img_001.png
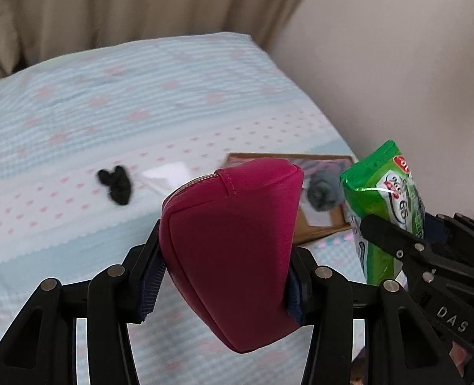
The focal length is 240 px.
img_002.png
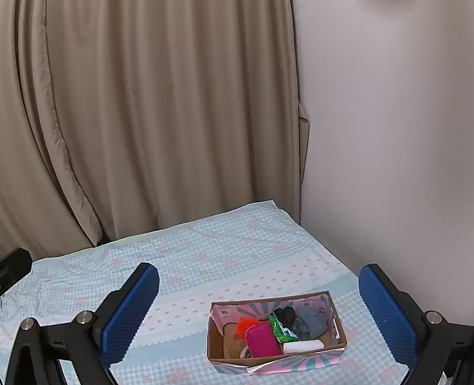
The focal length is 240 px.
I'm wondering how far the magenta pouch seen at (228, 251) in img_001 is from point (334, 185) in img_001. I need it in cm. 52.3 centimetres
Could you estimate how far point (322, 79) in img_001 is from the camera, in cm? 85.5 centimetres
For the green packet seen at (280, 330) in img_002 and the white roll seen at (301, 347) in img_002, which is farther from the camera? The green packet
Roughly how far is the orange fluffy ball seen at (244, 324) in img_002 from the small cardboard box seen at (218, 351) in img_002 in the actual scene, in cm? 10.6 centimetres
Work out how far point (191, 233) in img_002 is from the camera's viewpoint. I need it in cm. 101.4 centimetres
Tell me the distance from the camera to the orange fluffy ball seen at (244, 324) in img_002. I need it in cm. 57.8 centimetres
